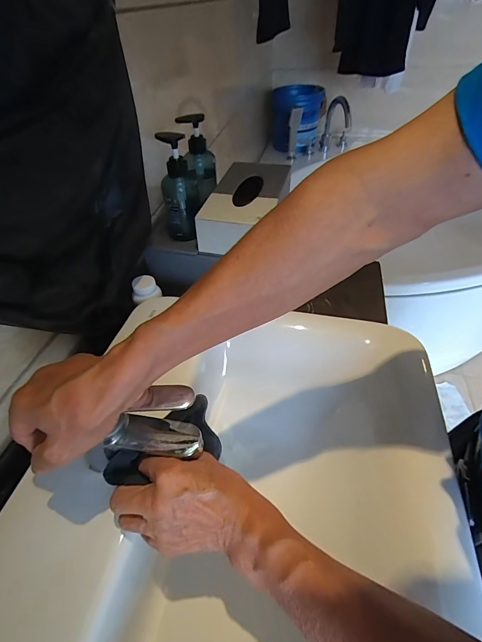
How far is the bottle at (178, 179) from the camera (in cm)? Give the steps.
Edges: (171, 131), (187, 241)
Actual size ~ 19.3 cm
Size in pixels = sqrt((187 - 171)**2 + (241 - 131)**2) = 111 px
Focal length ~ 330 px
Depth = focal length * actual size / size in pixels = 330 * 19.3 / 111 = 57.4 cm
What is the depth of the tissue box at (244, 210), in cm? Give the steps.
Edges: (286, 164), (198, 251)
Actual size ~ 22.7 cm
Size in pixels = sqrt((286 - 198)**2 + (251 - 164)**2) = 124 px
Depth = focal length * actual size / size in pixels = 330 * 22.7 / 124 = 60.4 cm
